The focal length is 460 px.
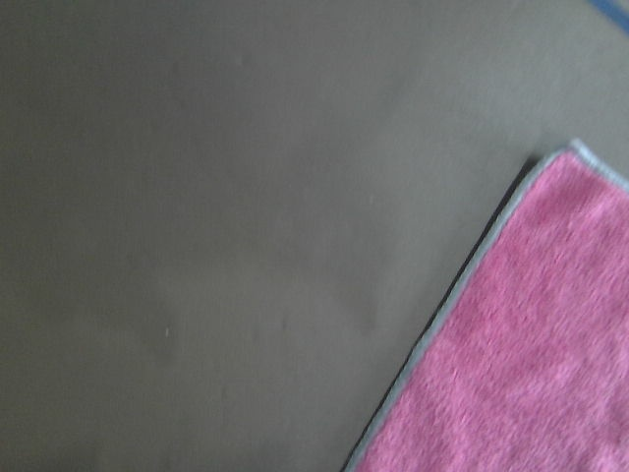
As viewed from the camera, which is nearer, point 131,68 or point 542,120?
point 131,68

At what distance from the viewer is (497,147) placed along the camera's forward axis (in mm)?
226

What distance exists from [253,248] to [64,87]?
10.4 cm

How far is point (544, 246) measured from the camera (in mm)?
232

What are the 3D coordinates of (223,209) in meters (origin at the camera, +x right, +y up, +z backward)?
(-0.041, 0.013, -0.203)

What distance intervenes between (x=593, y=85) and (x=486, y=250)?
4.08 inches

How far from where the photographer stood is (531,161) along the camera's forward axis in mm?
230

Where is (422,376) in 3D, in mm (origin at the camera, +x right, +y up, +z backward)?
(52, -66, -221)

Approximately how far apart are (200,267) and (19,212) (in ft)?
0.253

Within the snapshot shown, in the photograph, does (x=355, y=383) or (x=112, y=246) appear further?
(x=355, y=383)

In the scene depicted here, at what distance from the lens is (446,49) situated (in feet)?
0.724

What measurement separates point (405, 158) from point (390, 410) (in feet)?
0.395

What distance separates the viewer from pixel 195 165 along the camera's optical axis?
0.201 meters

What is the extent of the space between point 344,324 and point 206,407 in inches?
2.83

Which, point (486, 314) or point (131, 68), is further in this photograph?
point (486, 314)

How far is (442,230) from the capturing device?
0.222 metres

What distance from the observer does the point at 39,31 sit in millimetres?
189

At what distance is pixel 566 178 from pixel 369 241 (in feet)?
0.356

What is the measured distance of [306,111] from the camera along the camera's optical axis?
0.686 feet

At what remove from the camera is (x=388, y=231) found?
21.7 cm

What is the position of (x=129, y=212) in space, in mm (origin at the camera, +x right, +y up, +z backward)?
(-80, 11, -196)
